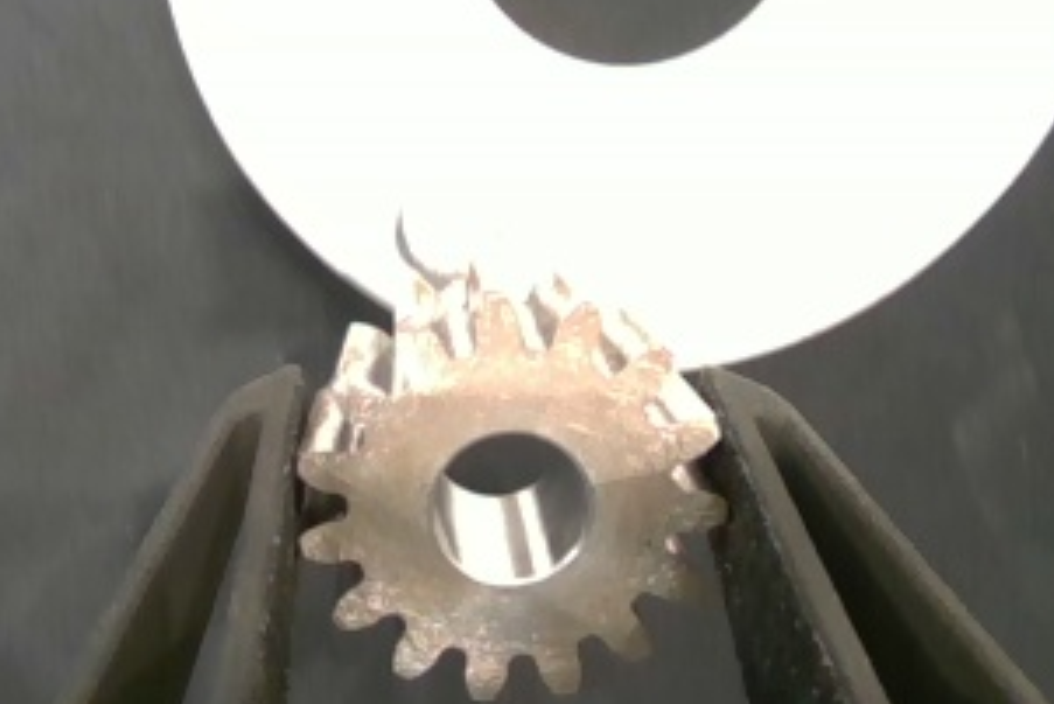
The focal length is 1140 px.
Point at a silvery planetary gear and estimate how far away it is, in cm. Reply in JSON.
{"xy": [512, 425], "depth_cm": 10.4}
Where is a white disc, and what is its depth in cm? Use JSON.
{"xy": [740, 180], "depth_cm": 16.9}
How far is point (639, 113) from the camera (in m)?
0.168
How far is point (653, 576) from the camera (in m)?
0.110
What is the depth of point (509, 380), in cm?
10.3
